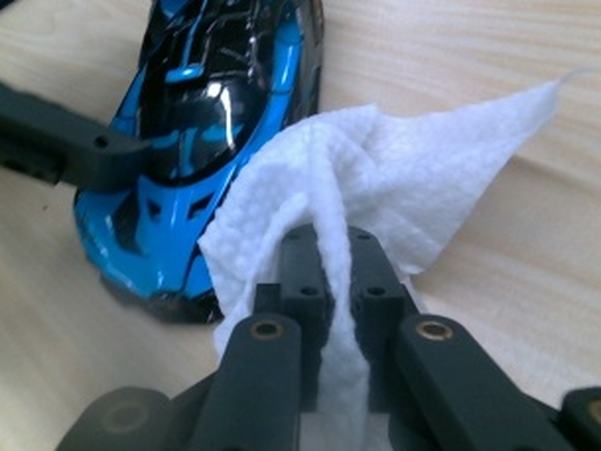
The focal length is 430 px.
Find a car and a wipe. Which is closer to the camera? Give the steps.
Car: at (223, 87), depth ≈ 12.3 cm
Wipe: at (367, 170), depth ≈ 9.4 cm
Comparison: 9.4 < 12.3
Closer: wipe
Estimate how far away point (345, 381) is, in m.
0.070
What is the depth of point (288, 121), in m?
0.125
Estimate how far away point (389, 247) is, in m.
0.096
